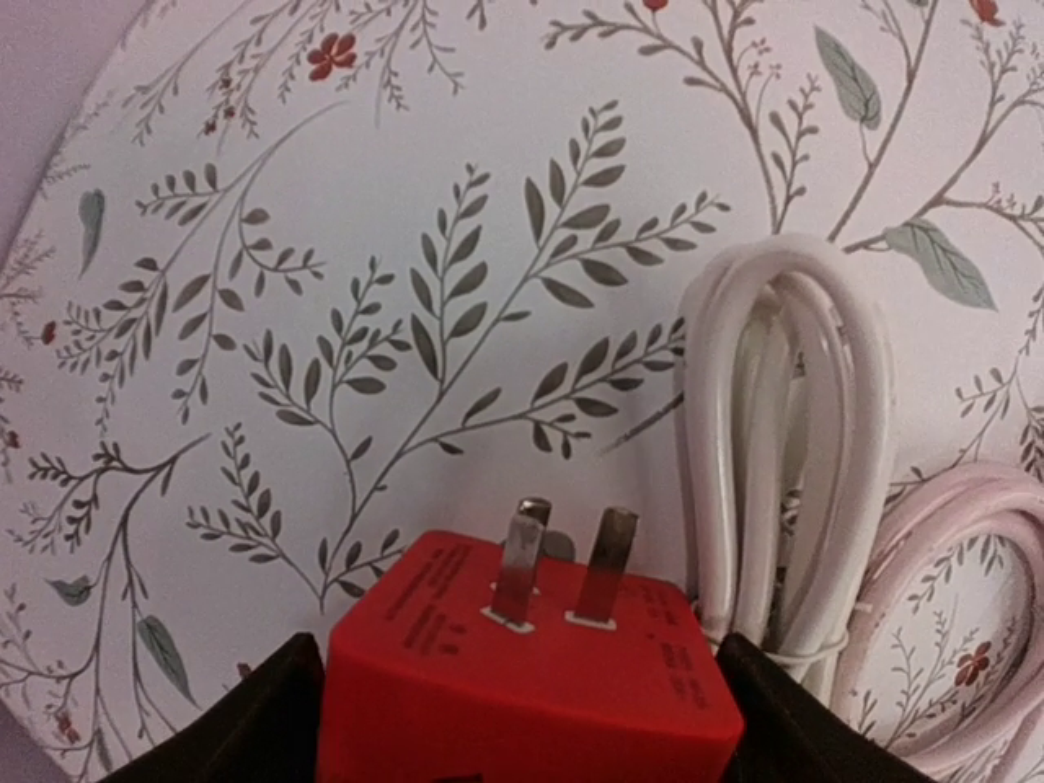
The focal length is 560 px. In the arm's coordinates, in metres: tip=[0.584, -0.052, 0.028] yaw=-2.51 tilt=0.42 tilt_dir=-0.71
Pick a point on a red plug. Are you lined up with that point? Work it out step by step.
Red plug: at (491, 664)
Where the gripper would land: (519, 671)
Gap right in the picture ≈ -0.002 m
Gap up in the picture ≈ 0.015 m
Picture right, in the arm's axes = (cos(yaw), sin(yaw)) = (cos(-2.51), sin(-2.51)) = (-0.807, -0.590)
Picture up, in the arm's axes = (-sin(yaw), cos(yaw)) = (0.590, -0.807)
Move = gap right × picture right + gap up × picture up = -0.002 × (-0.807, -0.590) + 0.015 × (0.590, -0.807) = (0.010, -0.011) m
Goal = tip + move = (0.584, -0.052) + (0.010, -0.011) = (0.594, -0.063) m
Length of the move = √(0.010² + (-0.011)²) = 0.015 m
Lined up (within 0.02 m)? 0.015 < 0.02, so yes
